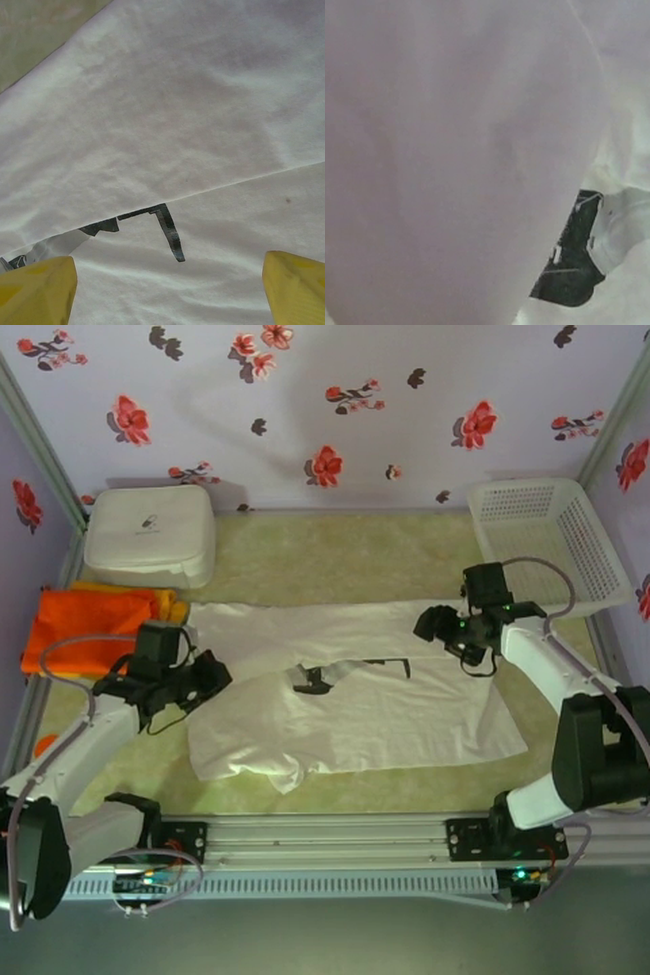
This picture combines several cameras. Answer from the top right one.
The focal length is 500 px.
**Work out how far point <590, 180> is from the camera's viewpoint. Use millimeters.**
Approximately 278 millimeters

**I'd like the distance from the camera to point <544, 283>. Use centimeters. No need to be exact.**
Approximately 26 centimeters

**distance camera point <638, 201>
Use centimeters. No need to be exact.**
Approximately 31 centimeters

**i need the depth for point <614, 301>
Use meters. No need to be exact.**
Approximately 0.30 meters

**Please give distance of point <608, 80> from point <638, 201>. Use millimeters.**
Approximately 79 millimeters

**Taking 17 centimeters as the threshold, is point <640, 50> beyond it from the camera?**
Yes

